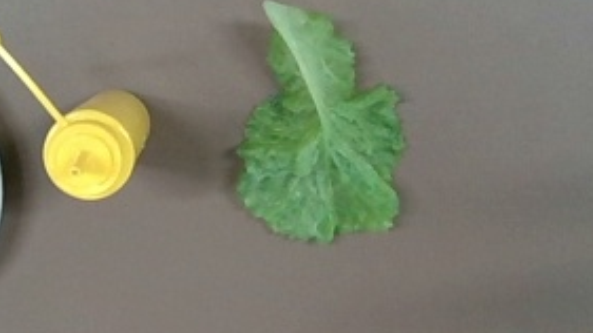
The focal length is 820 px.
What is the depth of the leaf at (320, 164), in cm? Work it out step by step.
True span: about 13.9 cm
Opposite edges: (307, 239), (344, 38)
Span in the image = sqrt((344 - 307)^2 + (239 - 38)^2) = 204 px
Depth = focal length * true span / span in the image = 820 * 13.9 / 204 = 55.9 cm
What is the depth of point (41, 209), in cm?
57.7
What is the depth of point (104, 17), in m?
0.546
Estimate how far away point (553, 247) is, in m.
0.582
